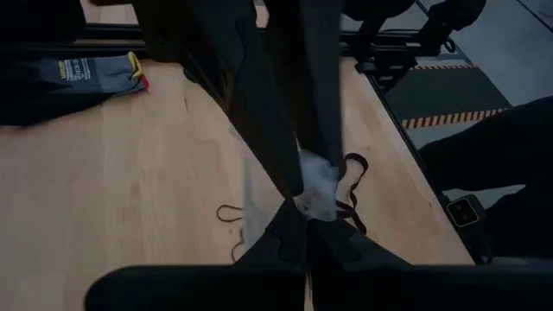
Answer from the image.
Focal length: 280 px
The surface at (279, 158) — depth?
80 millimetres
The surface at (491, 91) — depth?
2135 millimetres
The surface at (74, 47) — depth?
473 millimetres
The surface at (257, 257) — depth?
61 millimetres
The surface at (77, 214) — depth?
360 millimetres
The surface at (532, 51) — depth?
2609 millimetres
